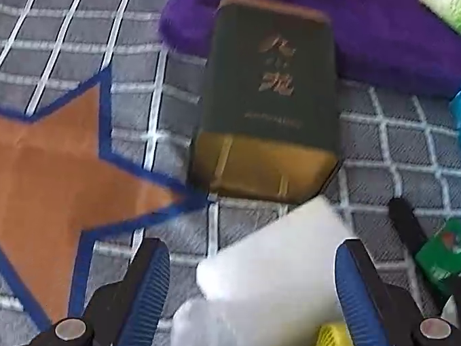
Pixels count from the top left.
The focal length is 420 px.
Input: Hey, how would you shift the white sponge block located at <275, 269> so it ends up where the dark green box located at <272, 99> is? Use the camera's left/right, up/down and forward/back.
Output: 0.1 cm left, 8.4 cm up and 2.4 cm forward
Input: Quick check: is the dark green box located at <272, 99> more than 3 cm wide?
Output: yes
